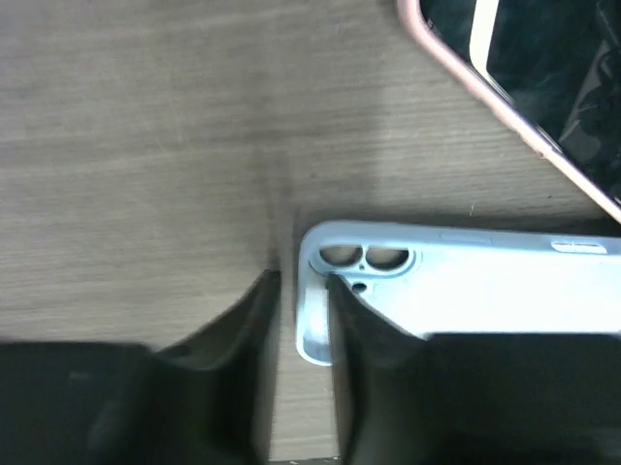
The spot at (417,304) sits 0.163 m from the camera.
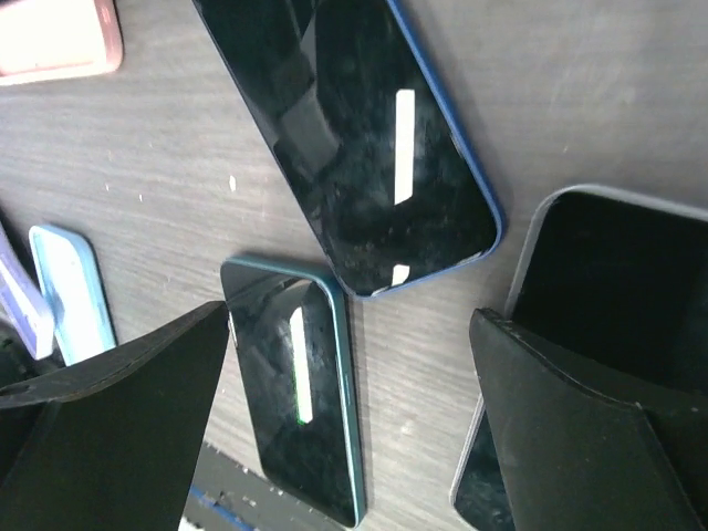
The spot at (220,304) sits 0.145 m from the camera.
